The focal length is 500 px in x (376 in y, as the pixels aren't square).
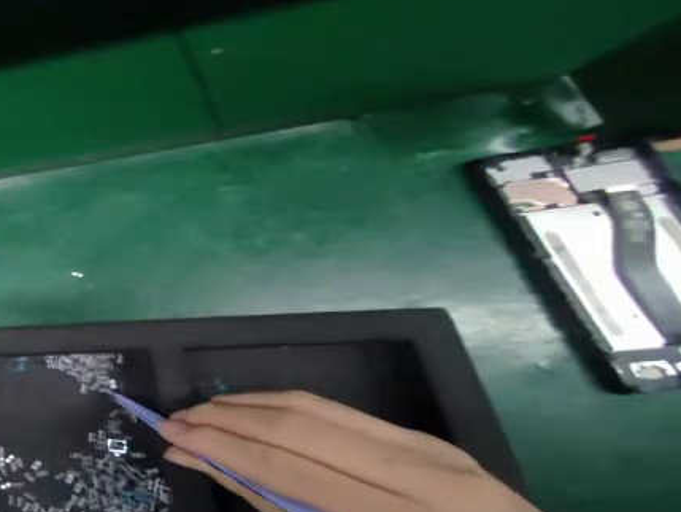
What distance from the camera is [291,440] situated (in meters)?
0.25

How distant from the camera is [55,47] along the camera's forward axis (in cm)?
37.5

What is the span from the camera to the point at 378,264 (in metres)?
0.40

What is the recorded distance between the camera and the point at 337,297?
382mm

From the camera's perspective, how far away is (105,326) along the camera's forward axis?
0.29 metres

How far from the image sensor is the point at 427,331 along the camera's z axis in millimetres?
361

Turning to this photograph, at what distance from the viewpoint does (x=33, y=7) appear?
0.37 meters

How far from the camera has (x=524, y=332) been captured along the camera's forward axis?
42.3cm

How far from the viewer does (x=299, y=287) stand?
0.37 metres
